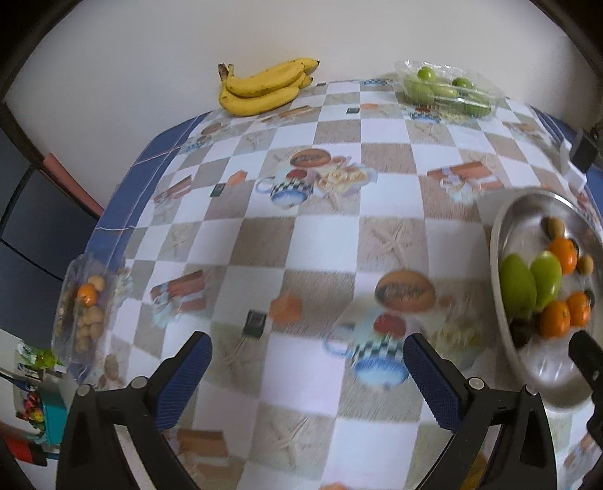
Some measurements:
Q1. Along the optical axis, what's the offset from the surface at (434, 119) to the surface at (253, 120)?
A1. ~4.4 inches

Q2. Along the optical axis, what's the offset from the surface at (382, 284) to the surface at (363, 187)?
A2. ~1.9 inches

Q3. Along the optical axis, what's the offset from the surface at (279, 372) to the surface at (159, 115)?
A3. ~12.2 inches

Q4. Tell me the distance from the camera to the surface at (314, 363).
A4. ~6.9 inches

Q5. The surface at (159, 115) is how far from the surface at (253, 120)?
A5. ~15.9 inches

